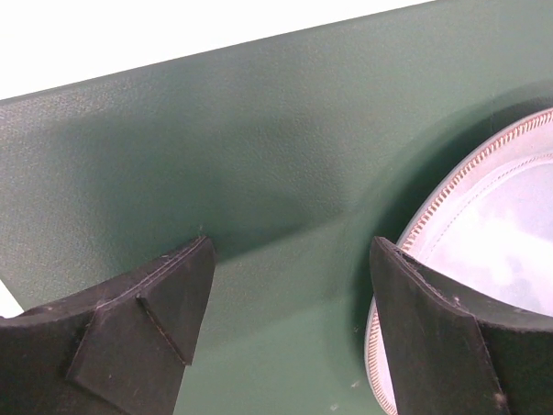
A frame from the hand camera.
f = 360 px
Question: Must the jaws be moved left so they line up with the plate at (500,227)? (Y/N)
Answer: N

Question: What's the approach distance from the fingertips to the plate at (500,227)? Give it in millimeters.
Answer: 42

